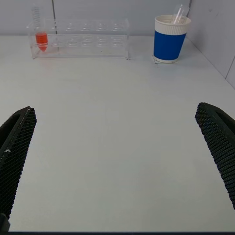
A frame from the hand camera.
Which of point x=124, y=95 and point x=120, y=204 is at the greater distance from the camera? point x=124, y=95
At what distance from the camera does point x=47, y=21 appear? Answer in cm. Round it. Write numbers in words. sixty-three centimetres
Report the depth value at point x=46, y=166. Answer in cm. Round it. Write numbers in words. twenty-six centimetres
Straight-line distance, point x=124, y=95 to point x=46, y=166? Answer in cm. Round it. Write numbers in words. twenty centimetres
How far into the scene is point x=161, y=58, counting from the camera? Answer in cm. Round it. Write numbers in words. fifty-one centimetres
